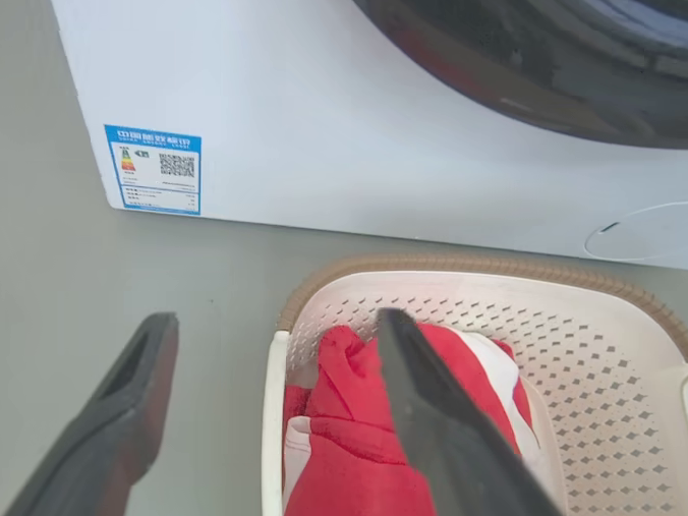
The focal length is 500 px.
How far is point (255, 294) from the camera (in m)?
0.484
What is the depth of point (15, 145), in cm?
51.4
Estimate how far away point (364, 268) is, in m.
0.352
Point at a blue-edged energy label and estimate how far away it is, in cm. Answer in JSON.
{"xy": [154, 169], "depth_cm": 41.8}
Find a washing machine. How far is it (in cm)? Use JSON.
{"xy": [297, 105], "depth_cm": 33.1}
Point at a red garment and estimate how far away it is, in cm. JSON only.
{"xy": [347, 501], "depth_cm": 34.3}
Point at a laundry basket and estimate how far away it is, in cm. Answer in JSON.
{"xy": [600, 388], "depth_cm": 38.3}
